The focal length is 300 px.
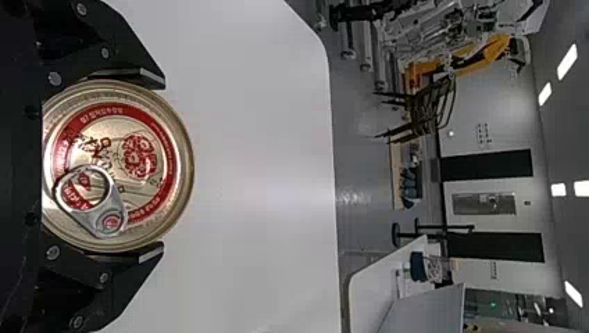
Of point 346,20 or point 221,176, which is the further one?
point 346,20

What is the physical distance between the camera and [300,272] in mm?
319

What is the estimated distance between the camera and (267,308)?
26.5cm

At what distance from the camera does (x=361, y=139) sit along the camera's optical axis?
11.268 feet

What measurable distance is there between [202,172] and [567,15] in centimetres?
807.8

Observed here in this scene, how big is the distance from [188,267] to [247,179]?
0.289 ft

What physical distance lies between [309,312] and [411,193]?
488.2 cm

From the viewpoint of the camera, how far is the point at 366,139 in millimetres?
3554

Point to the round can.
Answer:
(149, 157)

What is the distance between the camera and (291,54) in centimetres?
34.9

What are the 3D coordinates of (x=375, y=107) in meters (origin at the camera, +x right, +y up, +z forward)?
(1.069, 0.767, 3.972)

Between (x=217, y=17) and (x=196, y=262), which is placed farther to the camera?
(x=217, y=17)

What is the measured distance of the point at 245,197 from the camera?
0.837ft

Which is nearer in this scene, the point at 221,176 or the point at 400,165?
the point at 221,176

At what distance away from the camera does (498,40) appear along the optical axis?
4964 millimetres

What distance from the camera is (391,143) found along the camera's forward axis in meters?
4.348

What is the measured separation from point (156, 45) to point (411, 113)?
3.687 m

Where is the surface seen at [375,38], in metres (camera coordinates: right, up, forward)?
(1.040, 1.642, 3.850)
